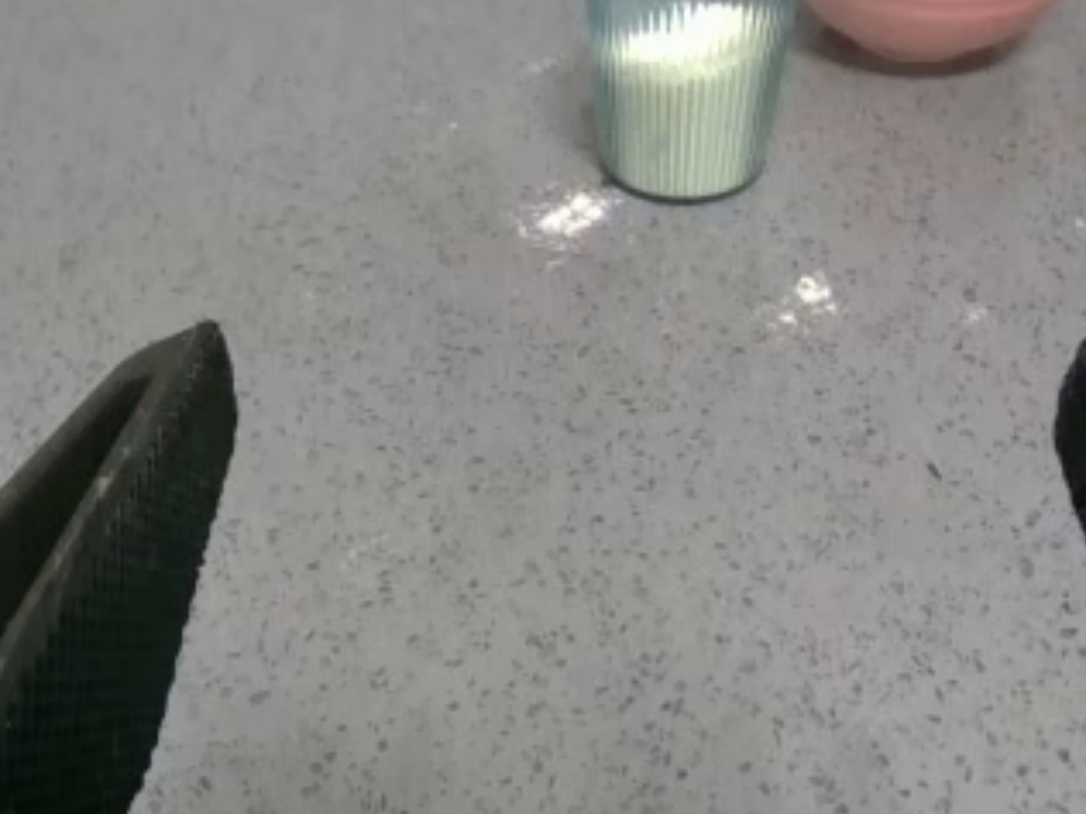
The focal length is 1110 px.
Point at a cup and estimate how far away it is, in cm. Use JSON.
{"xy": [709, 97], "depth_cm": 41.3}
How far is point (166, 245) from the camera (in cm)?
45.2
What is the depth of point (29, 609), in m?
0.08
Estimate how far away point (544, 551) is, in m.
0.33
